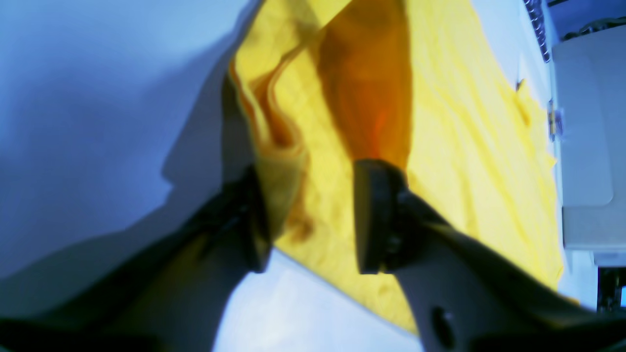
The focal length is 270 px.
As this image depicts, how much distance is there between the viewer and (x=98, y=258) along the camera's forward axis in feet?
0.290

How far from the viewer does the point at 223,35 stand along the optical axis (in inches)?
4.64

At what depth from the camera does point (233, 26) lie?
4.74 inches

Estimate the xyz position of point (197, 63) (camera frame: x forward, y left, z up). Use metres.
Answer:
(0.111, 0.051, 0.048)

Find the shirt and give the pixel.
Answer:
[464,122]

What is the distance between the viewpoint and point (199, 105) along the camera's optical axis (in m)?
0.111

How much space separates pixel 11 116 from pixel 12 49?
0.021 metres

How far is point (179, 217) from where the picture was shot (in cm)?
10.4

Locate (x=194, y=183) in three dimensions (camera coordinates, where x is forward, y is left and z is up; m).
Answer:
(0.108, 0.051, -0.002)

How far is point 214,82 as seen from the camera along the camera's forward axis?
0.115 metres

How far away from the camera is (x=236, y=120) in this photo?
112 mm

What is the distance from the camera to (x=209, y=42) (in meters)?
0.114
